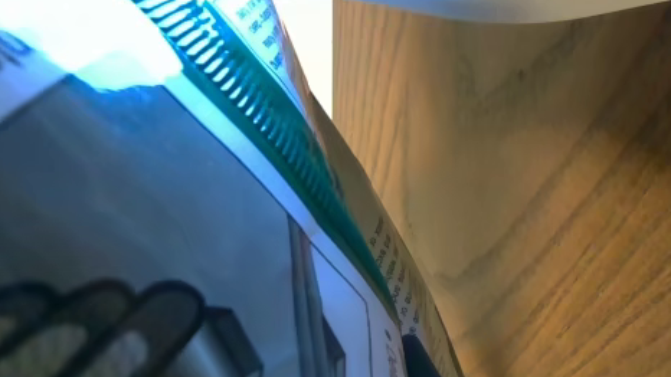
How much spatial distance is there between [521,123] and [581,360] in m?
0.089

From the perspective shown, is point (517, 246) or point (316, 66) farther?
point (316, 66)

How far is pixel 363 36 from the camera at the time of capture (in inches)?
8.39

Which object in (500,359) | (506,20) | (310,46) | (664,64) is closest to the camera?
(506,20)

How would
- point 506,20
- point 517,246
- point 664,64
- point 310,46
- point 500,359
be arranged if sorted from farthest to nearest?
point 310,46
point 500,359
point 517,246
point 664,64
point 506,20

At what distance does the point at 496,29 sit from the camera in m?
0.143

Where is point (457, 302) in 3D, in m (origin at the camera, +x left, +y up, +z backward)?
(-0.060, -0.057, -0.227)

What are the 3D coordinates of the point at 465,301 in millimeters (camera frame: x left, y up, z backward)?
(-62, -54, -219)

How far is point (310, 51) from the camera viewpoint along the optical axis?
0.809ft

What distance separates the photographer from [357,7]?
0.687 feet

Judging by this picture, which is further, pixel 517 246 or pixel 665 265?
pixel 517 246

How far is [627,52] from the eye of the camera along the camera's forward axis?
0.108 meters

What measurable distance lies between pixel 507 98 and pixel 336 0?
0.112 metres

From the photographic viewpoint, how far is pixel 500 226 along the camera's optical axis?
0.175 metres

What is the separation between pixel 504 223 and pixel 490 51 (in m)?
0.065

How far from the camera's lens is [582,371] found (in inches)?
6.40

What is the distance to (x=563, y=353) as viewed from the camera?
0.554ft

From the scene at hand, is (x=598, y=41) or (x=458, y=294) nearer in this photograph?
(x=598, y=41)

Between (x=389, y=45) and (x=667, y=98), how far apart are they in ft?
0.382

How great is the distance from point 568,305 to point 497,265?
3.4cm

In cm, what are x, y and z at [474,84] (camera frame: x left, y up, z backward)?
(-4.8, 3.6, -16.0)

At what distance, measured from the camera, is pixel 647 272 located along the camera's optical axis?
12.4 centimetres
